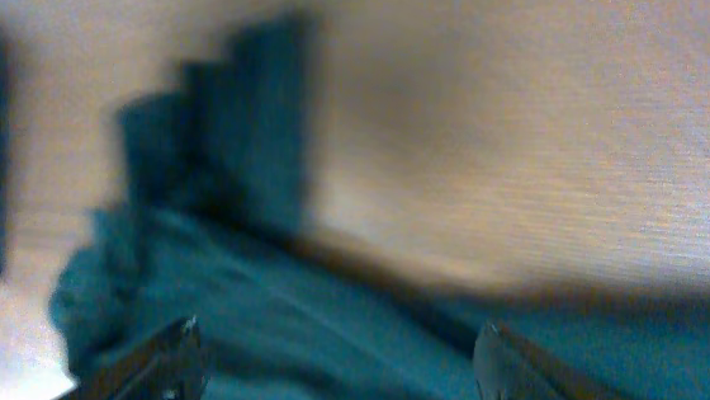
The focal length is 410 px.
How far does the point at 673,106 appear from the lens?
0.495 ft

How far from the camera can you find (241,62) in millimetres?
244

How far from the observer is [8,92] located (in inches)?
14.93

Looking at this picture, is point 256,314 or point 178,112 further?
point 178,112

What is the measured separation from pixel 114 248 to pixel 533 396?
30.1cm

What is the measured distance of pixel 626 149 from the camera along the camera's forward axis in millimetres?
158

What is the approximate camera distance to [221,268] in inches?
9.65

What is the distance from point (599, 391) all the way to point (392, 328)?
137mm

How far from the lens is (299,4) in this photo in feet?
0.733

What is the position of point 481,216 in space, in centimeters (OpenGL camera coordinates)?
(5.5, -0.7, -18.3)

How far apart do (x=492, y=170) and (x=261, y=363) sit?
0.538 ft

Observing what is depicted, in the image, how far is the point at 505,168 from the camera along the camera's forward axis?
0.177 meters

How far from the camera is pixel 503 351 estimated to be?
8.1cm

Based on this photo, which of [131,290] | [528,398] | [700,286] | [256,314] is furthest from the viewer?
[131,290]

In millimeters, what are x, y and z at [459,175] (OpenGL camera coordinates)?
(47, 11, -186)

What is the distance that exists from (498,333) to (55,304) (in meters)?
0.372

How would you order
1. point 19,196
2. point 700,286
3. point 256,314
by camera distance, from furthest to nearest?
point 19,196, point 256,314, point 700,286

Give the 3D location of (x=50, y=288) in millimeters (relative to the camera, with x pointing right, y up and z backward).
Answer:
(-268, -78, -350)

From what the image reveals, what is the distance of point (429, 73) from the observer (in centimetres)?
19.1

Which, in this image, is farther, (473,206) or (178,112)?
(178,112)

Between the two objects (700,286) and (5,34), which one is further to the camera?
(5,34)

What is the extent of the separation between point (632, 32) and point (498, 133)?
0.059 m

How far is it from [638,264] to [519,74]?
3.42 inches
